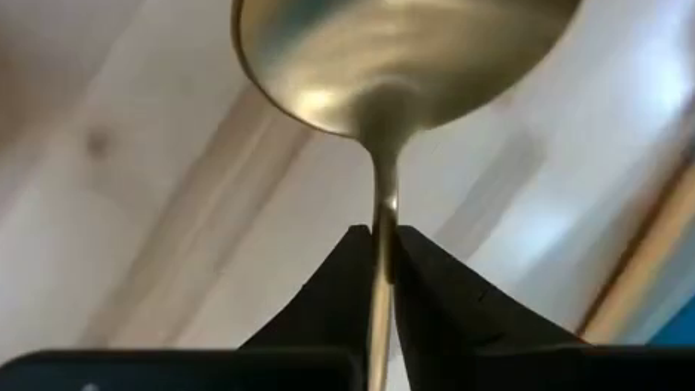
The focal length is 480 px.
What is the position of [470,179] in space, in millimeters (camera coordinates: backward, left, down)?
(-162, -41, -5)

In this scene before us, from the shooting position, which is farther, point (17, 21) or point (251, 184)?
point (251, 184)

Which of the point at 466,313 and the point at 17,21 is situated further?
the point at 17,21

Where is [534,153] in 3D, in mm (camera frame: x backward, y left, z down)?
(-166, -65, -15)

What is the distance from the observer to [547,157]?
16.9 centimetres

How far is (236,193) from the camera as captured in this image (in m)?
0.139

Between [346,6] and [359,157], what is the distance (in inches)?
2.31

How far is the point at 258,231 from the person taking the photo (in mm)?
146

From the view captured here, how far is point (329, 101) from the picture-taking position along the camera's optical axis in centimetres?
10.1

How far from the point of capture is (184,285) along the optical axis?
0.476 ft

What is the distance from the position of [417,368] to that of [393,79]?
0.057m

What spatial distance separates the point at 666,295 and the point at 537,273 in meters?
0.076

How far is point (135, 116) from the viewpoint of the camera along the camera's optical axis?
0.406 ft

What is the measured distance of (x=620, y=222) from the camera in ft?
0.627

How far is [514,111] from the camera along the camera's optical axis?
0.158m

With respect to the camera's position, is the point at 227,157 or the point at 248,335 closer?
the point at 227,157

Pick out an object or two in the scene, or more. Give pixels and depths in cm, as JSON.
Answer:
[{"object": "gold spoon", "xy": [415, 2], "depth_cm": 9.5}]

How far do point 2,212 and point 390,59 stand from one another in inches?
4.15
